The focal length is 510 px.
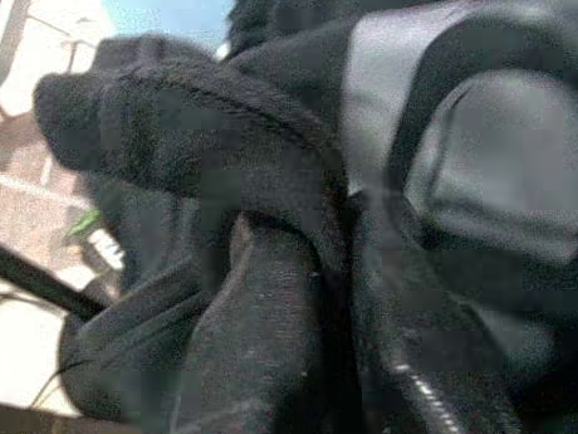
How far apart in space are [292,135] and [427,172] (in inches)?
2.34

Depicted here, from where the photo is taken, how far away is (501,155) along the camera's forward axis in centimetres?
11.5

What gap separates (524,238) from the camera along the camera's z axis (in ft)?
0.37

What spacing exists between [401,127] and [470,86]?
2.1 cm

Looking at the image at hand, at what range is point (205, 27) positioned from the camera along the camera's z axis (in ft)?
1.16

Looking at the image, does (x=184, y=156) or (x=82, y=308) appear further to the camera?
(x=82, y=308)

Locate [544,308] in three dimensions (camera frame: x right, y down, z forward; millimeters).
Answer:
(55, 20, 111)

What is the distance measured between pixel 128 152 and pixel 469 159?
0.08 m

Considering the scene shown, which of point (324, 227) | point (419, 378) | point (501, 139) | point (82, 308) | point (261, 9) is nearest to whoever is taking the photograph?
point (419, 378)

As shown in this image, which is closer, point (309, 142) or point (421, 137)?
point (309, 142)

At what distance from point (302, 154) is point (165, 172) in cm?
2.2

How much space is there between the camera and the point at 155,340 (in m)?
0.13

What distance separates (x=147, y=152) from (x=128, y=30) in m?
0.30

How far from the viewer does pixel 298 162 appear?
78 millimetres

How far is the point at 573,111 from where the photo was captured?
0.344 ft

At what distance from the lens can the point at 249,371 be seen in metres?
0.06

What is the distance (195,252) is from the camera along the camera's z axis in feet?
0.29

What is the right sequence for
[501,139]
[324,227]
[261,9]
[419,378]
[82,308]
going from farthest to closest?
[82,308], [261,9], [501,139], [324,227], [419,378]

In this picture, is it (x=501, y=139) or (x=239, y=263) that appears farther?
(x=501, y=139)

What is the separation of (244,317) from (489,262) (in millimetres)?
74

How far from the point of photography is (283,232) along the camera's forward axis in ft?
0.25

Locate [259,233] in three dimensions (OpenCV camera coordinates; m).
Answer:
(-0.004, 0.002, 0.076)

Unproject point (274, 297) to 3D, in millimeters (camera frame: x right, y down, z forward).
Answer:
(-2, 10, 64)
